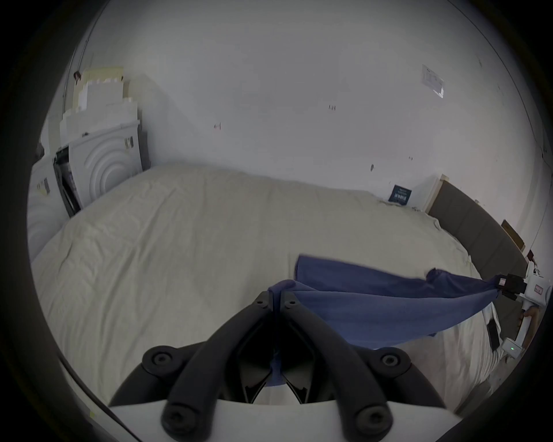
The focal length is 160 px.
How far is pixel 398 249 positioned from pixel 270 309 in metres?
0.62

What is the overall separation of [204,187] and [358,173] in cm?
89.0

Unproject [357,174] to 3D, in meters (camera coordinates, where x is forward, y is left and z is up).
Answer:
(0.926, -0.504, 0.299)

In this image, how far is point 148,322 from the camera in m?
0.21

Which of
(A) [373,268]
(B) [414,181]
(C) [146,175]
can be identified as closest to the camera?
(A) [373,268]

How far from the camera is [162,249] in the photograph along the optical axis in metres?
0.36

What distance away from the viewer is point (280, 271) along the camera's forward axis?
1.233 feet

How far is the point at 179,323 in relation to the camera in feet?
0.76

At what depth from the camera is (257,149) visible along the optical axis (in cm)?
91.1

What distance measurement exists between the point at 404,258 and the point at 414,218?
0.50 m

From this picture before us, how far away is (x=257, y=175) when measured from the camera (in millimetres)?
1003

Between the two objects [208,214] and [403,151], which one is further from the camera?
[403,151]

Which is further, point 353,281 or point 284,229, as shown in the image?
point 284,229

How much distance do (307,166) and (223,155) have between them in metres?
0.53

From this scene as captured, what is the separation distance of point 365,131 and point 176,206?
3.398 ft

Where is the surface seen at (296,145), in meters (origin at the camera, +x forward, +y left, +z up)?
(0.876, -0.114, 0.443)

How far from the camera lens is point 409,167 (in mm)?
834

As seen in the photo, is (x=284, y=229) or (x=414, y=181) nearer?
(x=284, y=229)

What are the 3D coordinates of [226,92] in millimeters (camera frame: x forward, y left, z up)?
(722, 294, 750)

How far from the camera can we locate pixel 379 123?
28.54 inches

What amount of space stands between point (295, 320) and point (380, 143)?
1.09 m

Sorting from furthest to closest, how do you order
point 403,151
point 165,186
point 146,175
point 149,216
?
1. point 403,151
2. point 146,175
3. point 165,186
4. point 149,216

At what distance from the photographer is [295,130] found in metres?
0.83
